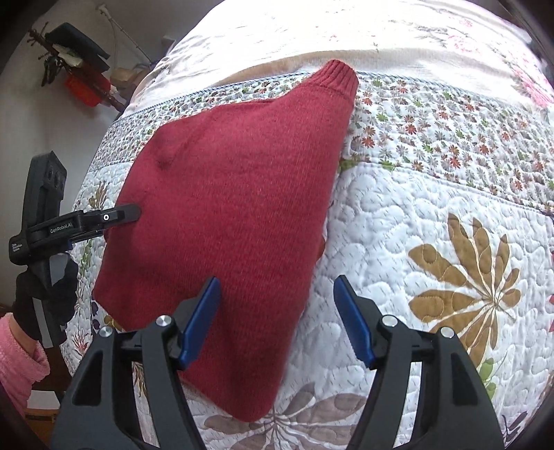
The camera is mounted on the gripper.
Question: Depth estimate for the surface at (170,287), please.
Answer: 148 millimeters

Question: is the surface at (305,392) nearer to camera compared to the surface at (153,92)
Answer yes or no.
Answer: yes

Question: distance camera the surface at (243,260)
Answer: 129 millimeters

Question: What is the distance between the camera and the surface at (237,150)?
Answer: 161 millimeters

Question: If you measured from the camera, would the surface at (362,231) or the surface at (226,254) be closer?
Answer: the surface at (226,254)

